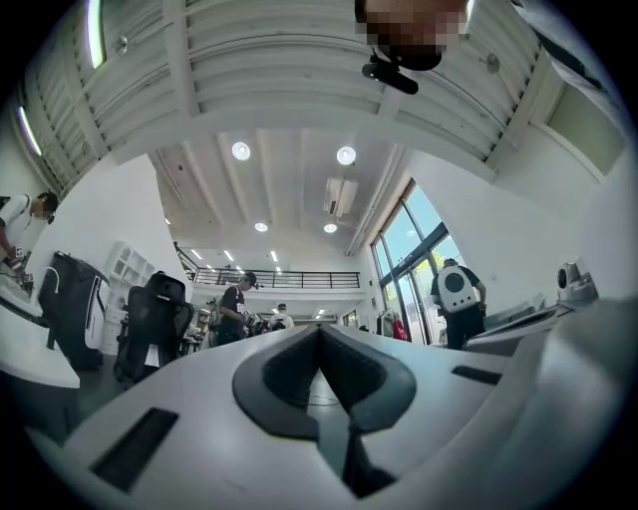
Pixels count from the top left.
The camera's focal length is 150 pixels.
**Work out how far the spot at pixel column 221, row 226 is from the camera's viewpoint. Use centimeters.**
667.9 cm.

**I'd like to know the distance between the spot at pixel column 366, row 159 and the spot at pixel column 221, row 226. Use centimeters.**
696.5 cm.

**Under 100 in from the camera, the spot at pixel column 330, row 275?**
No.

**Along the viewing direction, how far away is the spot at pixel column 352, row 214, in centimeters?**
615.2 cm.

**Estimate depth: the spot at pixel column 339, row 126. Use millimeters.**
1066 mm.

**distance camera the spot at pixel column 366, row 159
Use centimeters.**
424.0 cm.

